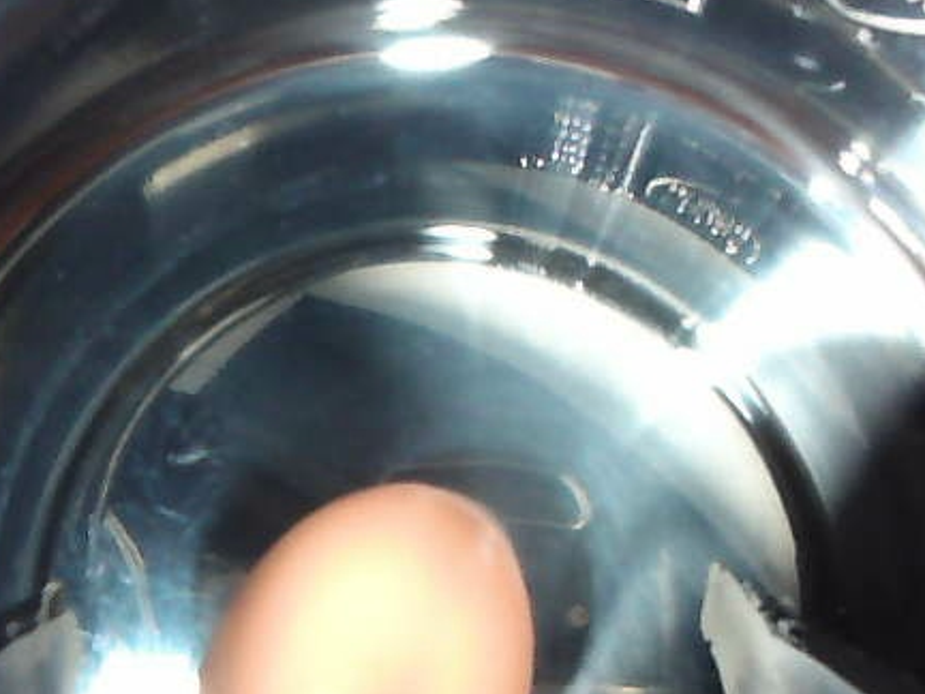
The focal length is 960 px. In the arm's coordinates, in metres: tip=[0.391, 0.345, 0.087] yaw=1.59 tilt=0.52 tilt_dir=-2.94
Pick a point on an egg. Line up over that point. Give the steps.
Egg: pixel (365, 688)
Going straight down, the gripper lands at: (399, 611)
Offset right in the image ~ -0.001 m
Offset up in the image ~ -0.007 m
Image right, in the arm's axes = (cos(yaw), sin(yaw)) = (cos(1.59), sin(1.59)) = (-0.019, 1.000)
Image up, in the arm's axes = (-sin(yaw), cos(yaw)) = (-1.000, -0.019)
Move = offset right * image right + offset up * image up = -0.001 * (-0.019, 1.000) + (-0.007) * (-1.000, -0.019) = (0.007, -0.001) m
New position = tip + move = (0.391, 0.345) + (0.007, -0.001) = (0.398, 0.344) m
Length of the move = sqrt(0.007**2 + (-0.001)**2) = 0.007 m
Lined up to begin with (within 0.02 m)? 0.007 < 0.02, so yes
